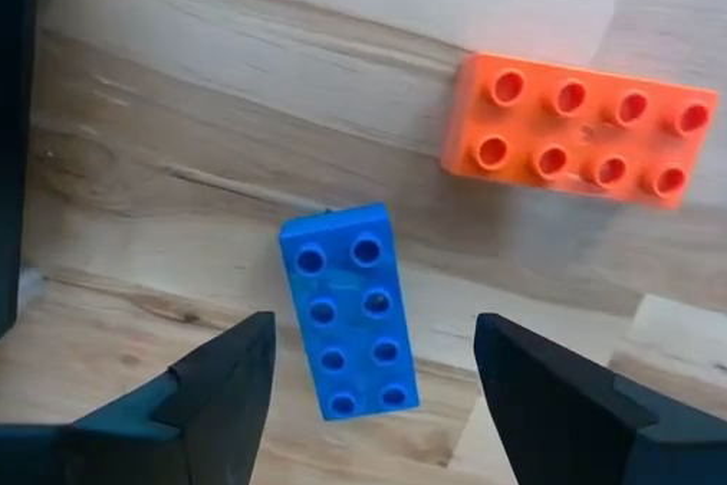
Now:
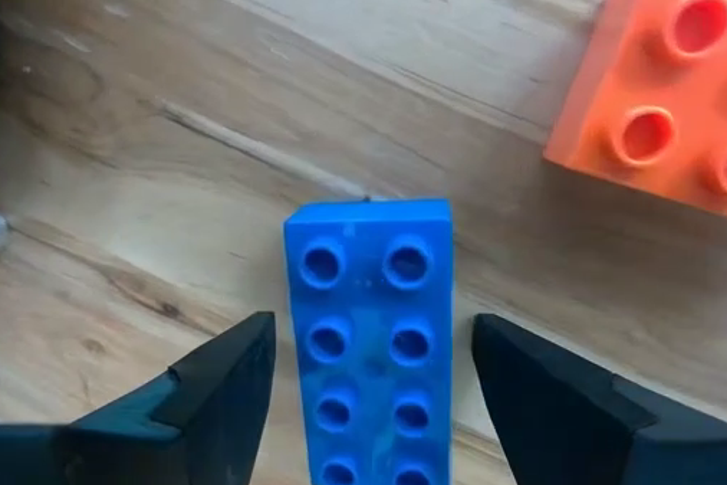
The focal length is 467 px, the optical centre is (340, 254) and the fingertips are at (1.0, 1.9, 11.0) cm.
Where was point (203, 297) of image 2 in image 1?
[216, 303]
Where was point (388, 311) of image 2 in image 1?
[358, 284]
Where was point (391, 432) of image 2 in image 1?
[373, 367]
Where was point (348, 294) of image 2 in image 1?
[330, 278]
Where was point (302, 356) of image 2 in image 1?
[305, 326]
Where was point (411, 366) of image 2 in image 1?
[380, 318]
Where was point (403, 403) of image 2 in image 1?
[378, 344]
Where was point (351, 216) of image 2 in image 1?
[324, 225]
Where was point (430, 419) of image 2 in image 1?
[398, 350]
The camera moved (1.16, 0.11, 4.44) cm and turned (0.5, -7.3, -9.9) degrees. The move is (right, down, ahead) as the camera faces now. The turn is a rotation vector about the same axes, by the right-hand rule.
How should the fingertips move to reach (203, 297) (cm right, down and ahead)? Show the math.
Same point in image 1: (216, 303)
Lens distortion: small
Corrected for the turn = (216, 303) rotated by (-0.5, 7.3, 9.9) degrees = (271, 289)
Parallax in x = 271 - 203 = 68 px
Pixels from centre = 271 - 340 = -69 px
Depth = (focal length * move right - pixels from centre * move ahead) / parallax = (467 * 1.16 - (-69) * 4.44) / 68 = (541.72 - (-306.36)) / 68 = 848.08 / 68 = 12.5 cm
Right of the camera = (x - centre x) * depth / focal length = (203 - 340) * 12.5 / 467 = -3.7 cm
Down from the camera = (y - centre y) * depth / focal length = (297 - 254) * 12.5 / 467 = 1.2 cm
From the fingertips = (right, down, depth) - fingertips = (-3.7, 1.2, 12.5) - (1.0, 1.9, 11.0) = (-4.7, -0.7, 1.5) cm
Between the fingers? no
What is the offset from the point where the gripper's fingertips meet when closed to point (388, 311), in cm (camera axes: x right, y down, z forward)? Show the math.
Same point in image 1: (358, 284)
Lens distortion: small
Corrected for the turn = (358, 284) rotated by (-0.5, 7.3, 9.9) degrees = (412, 296)
Parallax in x = 412 - 388 = 24 px
Pixels from centre = 412 - 340 = 72 px
Depth = (focal length * move right - pixels from centre * move ahead) / parallax = (467 * 1.16 - 72 * 4.44) / 24 = (541.72 - 319.68) / 24 = 222.04 / 24 = 9.3 cm
Right of the camera = (x - centre x) * depth / focal length = (388 - 340) * 9.3 / 467 = 1.0 cm
Down from the camera = (y - centre y) * depth / focal length = (311 - 254) * 9.3 / 467 = 1.1 cm
From the fingertips = (right, down, depth) - fingertips = (1.0, 1.1, 9.3) - (1.0, 1.9, 11.0) = (0.0, -0.8, -1.7) cm
Between the fingers? maybe
